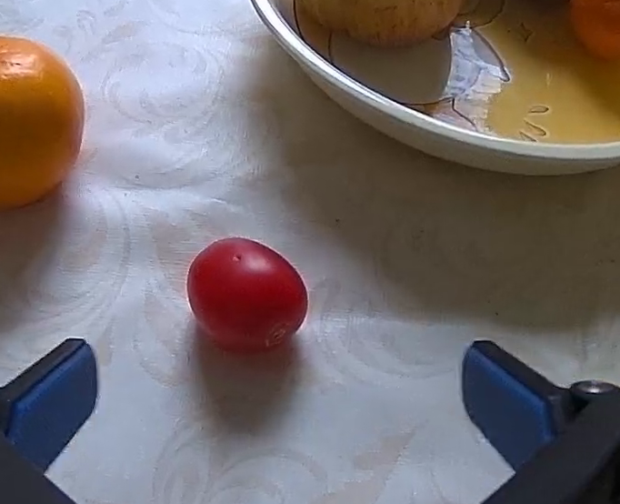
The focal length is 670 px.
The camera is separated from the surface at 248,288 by 17.5 centimetres.
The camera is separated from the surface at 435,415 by 18.0 centimetres.
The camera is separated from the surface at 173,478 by 16.9 centimetres.
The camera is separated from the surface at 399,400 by 18.3 centimetres.
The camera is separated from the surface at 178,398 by 18.1 centimetres.
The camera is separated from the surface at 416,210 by 21.6 centimetres.
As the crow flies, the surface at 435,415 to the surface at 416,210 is 6.8 centimetres.
